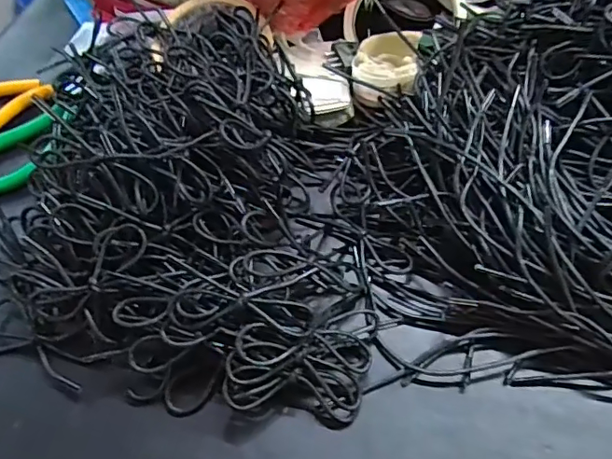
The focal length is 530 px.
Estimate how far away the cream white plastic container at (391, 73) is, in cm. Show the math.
Opposite edges: (377, 34), (377, 106)
Real span ≈ 5.1 cm
Span in pixels = 106 − 34 = 72 px
Depth = focal length × real span ÷ span in pixels = 530 × 5.1 ÷ 72 = 37.5 cm
